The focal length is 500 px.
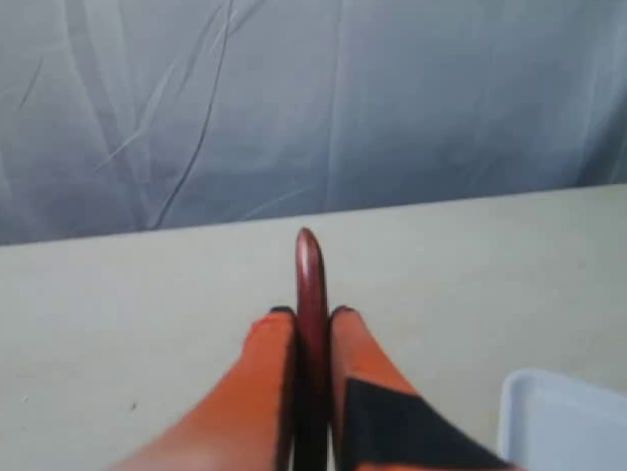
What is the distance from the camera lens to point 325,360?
9.8 cm

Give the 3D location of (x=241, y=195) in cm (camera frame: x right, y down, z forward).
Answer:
(-9.9, -5.5, 68.1)

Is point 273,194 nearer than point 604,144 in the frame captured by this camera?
Yes

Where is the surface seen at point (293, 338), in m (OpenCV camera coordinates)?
(-0.004, 0.020, 0.100)

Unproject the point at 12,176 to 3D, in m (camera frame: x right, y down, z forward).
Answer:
(-0.341, -0.067, 0.565)

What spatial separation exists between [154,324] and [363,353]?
32.8cm

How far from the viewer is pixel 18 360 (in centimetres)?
34.4

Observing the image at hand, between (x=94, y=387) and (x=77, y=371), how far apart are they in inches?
0.83

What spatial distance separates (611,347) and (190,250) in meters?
0.384

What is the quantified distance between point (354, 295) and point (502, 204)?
0.327 metres

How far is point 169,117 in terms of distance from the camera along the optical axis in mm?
593

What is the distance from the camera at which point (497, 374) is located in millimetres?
381

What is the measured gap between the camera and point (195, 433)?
69mm

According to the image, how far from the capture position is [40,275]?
0.432 metres

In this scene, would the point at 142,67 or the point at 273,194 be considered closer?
the point at 142,67

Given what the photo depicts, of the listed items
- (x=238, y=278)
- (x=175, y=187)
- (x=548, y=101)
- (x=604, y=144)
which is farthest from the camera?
(x=604, y=144)

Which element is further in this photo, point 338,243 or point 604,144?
point 604,144

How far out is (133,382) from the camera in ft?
1.108

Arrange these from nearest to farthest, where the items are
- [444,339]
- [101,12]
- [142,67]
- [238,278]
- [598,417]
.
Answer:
[598,417], [444,339], [238,278], [101,12], [142,67]

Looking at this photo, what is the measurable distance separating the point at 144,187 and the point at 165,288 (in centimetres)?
23.7

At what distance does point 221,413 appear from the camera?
0.075m

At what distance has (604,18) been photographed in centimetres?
74.0

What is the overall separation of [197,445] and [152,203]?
2.014 ft
